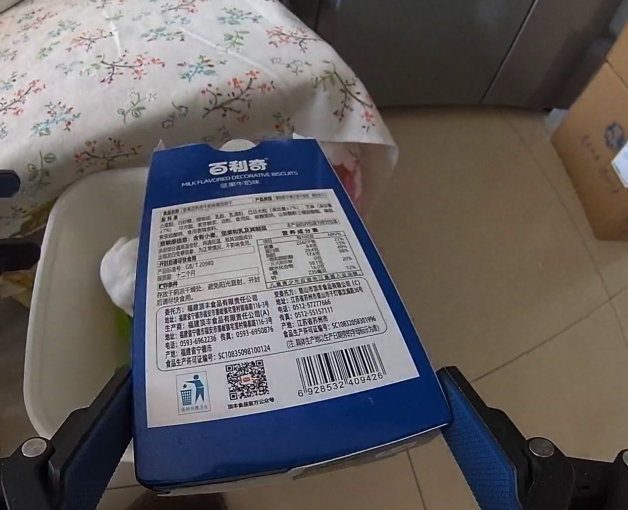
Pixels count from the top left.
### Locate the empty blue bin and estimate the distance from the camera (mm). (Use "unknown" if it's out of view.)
unknown

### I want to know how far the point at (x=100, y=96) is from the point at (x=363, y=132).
237 millimetres.

